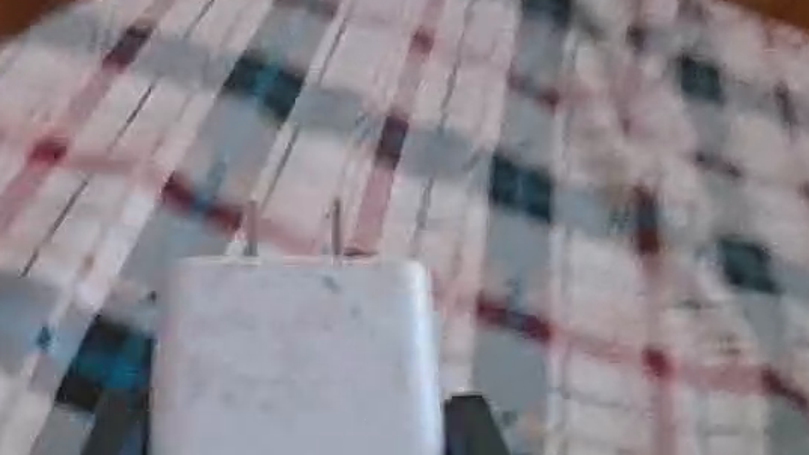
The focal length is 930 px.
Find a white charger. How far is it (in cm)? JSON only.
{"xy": [299, 412], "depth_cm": 10.9}
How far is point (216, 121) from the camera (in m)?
0.24
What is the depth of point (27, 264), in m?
0.19
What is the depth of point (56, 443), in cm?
16.4
